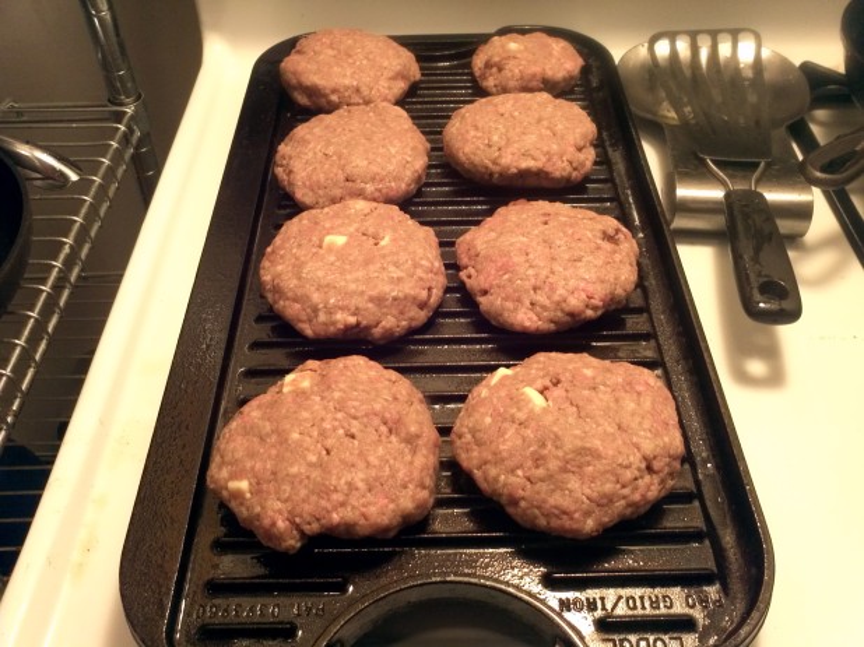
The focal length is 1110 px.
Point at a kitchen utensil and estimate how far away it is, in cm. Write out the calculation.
Position in the image: (733, 139)
Edge pixels: (699, 32), (780, 323)
Span in the image = √((780 − 699)² + (323 − 32)²) = 302 px
Real span ≈ 19.4 cm
Depth = focal length × real span / span in the image = 1110 × 19.4 / 302 = 71.3 cm
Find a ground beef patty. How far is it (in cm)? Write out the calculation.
Position in the image: (571, 440)
Edge pixels: (450, 438), (682, 446)
Span in the image = √((682 − 450)² + (446 − 438)²) = 232 px
Real span ≈ 11.2 cm
Depth = focal length × real span / span in the image = 1110 × 11.2 / 232 = 53.6 cm
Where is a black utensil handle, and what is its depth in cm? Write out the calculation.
Position in the image: (761, 260)
Edge pixels: (738, 189), (780, 323)
Span in the image = √((780 − 738)² + (323 − 189)²) = 140 px
Real span ≈ 7.7 cm
Depth = focal length × real span / span in the image = 1110 × 7.7 / 140 = 61.0 cm
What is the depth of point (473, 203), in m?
0.684
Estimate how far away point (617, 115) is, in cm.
73.0
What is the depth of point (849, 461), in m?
0.572
